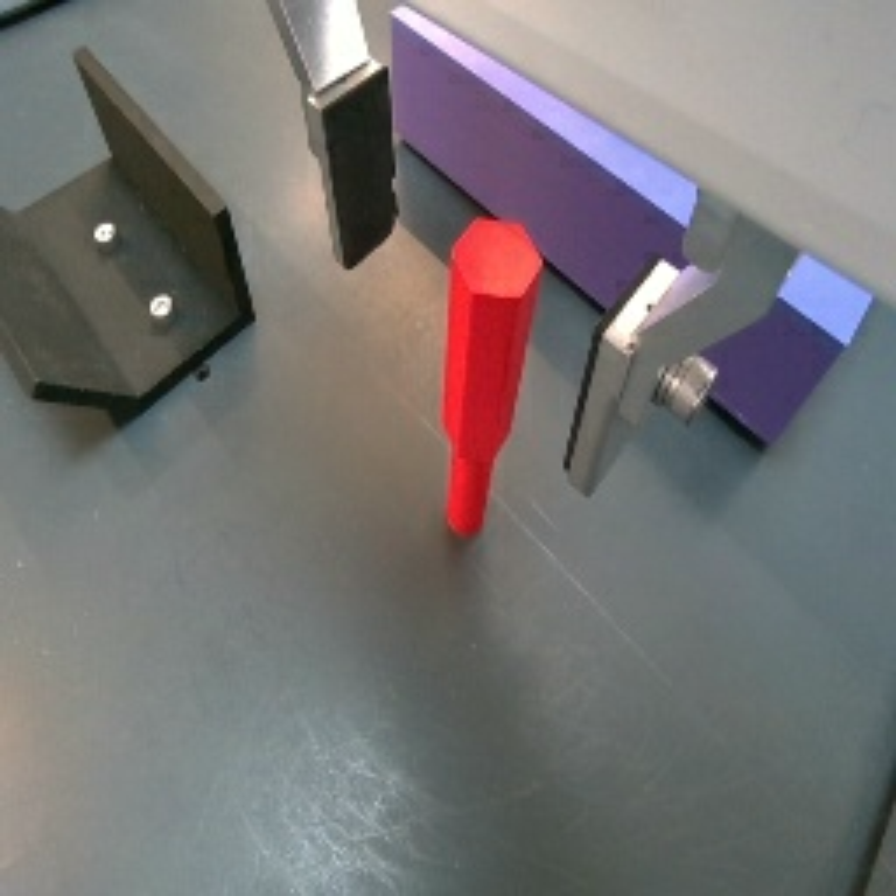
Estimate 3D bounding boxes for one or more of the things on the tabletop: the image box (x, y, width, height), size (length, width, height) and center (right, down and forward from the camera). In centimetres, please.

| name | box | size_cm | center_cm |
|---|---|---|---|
| red hexagonal peg | [444, 220, 98, 316] | [2.1, 1.9, 9.9] | [0.9, -0.7, 17.3] |

